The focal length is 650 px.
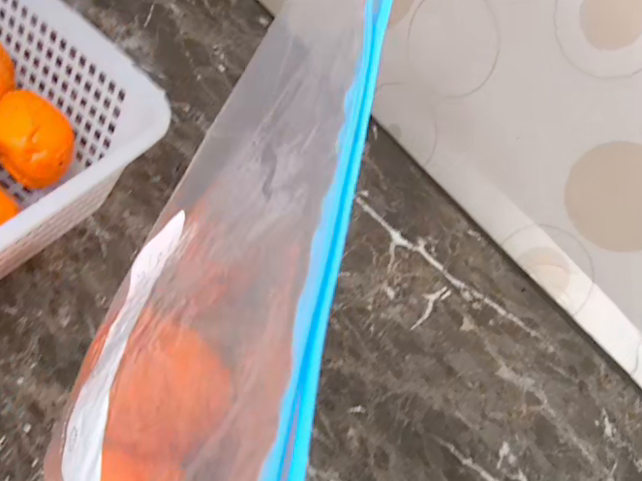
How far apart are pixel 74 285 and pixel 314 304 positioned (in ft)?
1.366

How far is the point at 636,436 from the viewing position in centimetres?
62.4

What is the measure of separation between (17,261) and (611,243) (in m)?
0.561

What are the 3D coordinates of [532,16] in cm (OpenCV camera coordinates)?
(19.3, -19.1, 66.6)

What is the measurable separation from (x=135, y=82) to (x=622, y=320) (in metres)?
0.531

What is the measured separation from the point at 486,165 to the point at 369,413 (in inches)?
13.10

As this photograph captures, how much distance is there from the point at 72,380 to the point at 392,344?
0.276 meters

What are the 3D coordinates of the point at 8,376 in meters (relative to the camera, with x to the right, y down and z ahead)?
(-0.220, 0.089, 0.426)

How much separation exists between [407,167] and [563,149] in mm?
153

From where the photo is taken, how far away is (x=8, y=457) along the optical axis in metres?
0.395

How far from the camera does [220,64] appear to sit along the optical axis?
2.354 ft

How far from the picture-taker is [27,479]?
1.281ft

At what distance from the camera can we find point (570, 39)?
650 mm

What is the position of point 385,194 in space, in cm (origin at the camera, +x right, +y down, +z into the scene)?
(6.3, -4.1, 69.6)

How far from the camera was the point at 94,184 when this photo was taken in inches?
16.51

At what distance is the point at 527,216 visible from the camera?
736mm

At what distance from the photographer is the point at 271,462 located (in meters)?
0.101

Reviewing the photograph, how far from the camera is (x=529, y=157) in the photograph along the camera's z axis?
2.339ft
